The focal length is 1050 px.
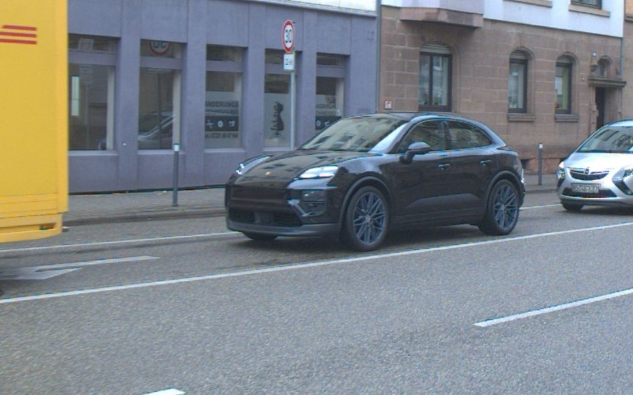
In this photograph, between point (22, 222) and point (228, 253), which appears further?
point (228, 253)

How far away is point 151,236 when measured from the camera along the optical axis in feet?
47.0

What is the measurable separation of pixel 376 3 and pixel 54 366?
18.9m

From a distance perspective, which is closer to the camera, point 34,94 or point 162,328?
point 162,328

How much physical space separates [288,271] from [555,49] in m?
21.7

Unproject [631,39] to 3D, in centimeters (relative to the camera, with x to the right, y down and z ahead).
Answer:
(1043, -497, 3418)

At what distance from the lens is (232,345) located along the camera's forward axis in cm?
725

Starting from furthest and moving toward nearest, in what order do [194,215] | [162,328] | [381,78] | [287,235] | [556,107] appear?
[556,107] > [381,78] > [194,215] > [287,235] > [162,328]

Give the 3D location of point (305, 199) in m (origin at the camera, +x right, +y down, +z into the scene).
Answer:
(-0.12, 0.02, 12.16)

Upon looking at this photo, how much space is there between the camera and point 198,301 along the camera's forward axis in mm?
8924

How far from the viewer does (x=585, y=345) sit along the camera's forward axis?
7.63 metres

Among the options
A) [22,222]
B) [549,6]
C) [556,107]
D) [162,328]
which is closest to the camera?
[162,328]

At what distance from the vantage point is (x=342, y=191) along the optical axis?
12.2m

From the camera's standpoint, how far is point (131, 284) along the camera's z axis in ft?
32.2

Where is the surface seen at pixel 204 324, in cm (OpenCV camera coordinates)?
(-84, 90, 806)

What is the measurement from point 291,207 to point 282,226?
29cm

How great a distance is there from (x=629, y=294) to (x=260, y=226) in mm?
4534

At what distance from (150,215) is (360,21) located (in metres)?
8.88

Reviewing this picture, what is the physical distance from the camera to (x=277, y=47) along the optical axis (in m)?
22.5

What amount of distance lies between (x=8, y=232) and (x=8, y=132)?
808 mm

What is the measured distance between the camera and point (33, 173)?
9281 millimetres

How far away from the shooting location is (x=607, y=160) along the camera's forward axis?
60.1 ft

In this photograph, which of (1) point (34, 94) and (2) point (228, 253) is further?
(2) point (228, 253)
